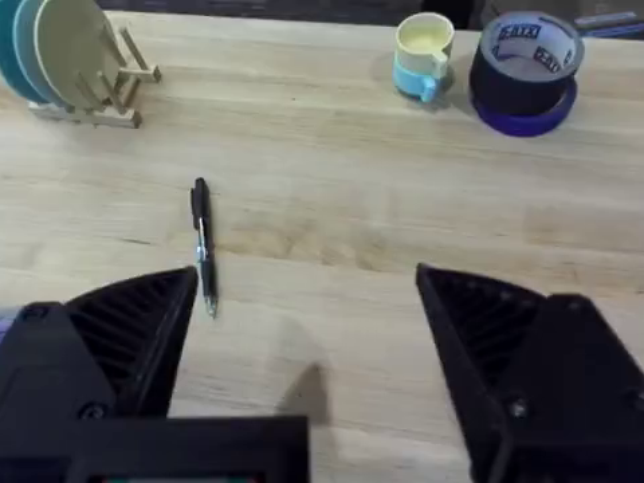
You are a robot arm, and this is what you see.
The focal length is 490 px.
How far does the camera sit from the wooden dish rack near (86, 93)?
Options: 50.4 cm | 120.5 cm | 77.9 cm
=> 50.4 cm
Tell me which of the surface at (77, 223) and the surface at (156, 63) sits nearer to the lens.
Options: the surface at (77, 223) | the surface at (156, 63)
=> the surface at (77, 223)
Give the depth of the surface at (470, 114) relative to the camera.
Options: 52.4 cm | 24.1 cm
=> 52.4 cm
